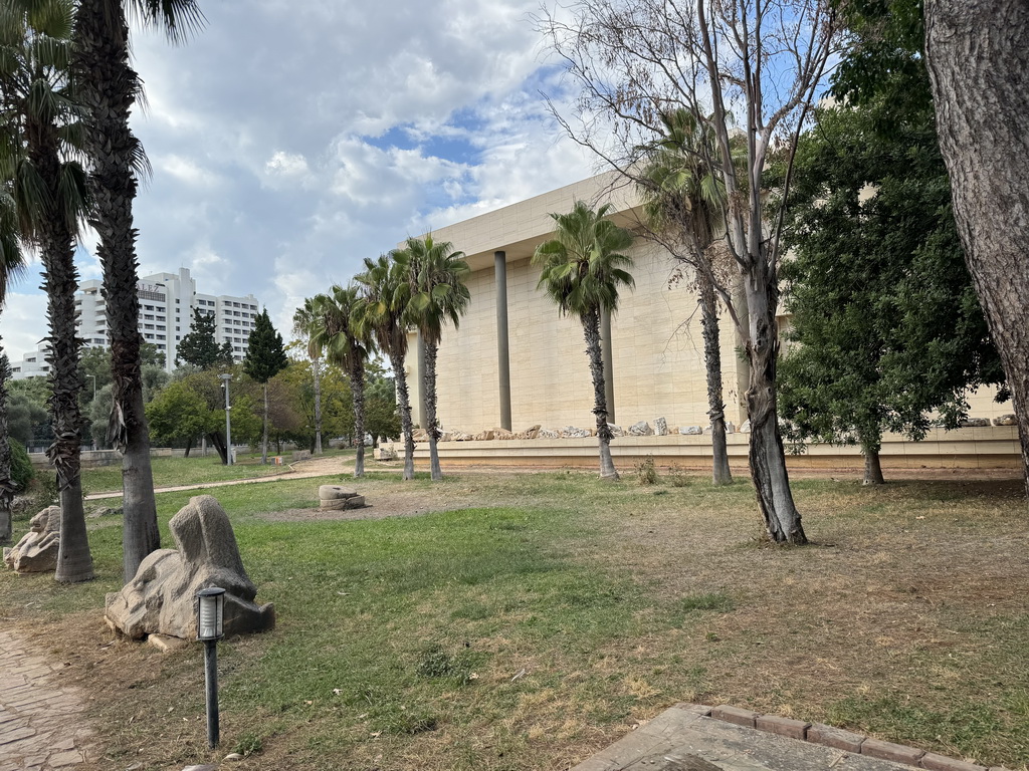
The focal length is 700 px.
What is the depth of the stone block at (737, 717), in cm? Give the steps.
Opposite edges: (711, 710), (756, 720)
Physical span ≈ 27.0 cm
Span in pixels = √((756 - 711)² + (720 - 710)²) = 46 px
Depth = focal length · physical span / span in pixels = 700 · 27.0 / 46 = 410.9 cm
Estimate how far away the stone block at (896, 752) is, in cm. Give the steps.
Opposite edges: (861, 745), (920, 758)
Physical span ≈ 30.8 cm
Span in pixels = √((920 - 861)² + (758 - 745)²) = 60 px
Depth = focal length · physical span / span in pixels = 700 · 30.8 / 60 = 359.3 cm
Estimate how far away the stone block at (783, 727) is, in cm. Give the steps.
Opposite edges: (755, 720), (807, 731)
Physical span ≈ 29.4 cm
Span in pixels = √((807 - 755)² + (731 - 720)²) = 53 px
Depth = focal length · physical span / span in pixels = 700 · 29.4 / 53 = 388.3 cm
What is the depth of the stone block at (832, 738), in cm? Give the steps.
Opposite edges: (807, 730), (861, 745)
Physical span ≈ 29.9 cm
Span in pixels = √((861 - 807)² + (745 - 730)²) = 56 px
Depth = focal length · physical span / span in pixels = 700 · 29.9 / 56 = 373.8 cm
